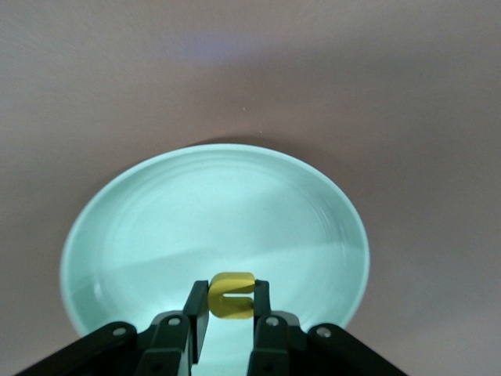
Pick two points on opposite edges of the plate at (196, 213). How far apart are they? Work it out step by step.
Real size ≈ 17.9 cm
Opposite edges: (66, 241), (365, 234)
Size in the image = √((365 - 66)² + (241 - 234)²) = 299 px
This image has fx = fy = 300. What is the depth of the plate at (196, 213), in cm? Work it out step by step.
Distance = focal length × real size / size in the image = 300 × 17.9 / 299 = 18.0 cm
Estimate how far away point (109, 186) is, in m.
0.162
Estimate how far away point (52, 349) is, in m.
0.235
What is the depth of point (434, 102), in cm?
19.4
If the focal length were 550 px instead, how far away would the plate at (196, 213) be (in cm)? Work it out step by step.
Distance = focal length × real size / size in the image = 550 × 17.9 / 299 = 32.9 cm
